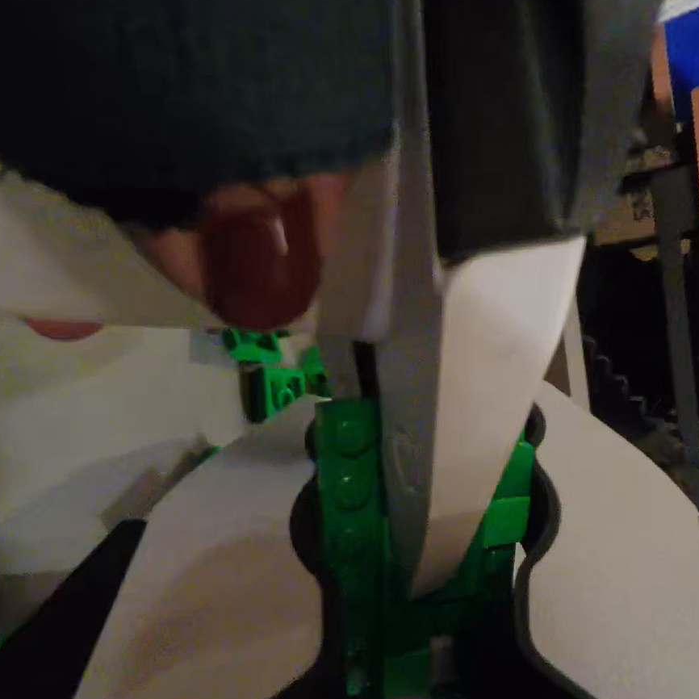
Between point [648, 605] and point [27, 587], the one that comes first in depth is point [648, 605].
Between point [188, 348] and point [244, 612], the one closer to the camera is point [244, 612].
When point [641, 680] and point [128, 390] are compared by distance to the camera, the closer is point [641, 680].
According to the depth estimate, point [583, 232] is 5.8 cm from the camera.
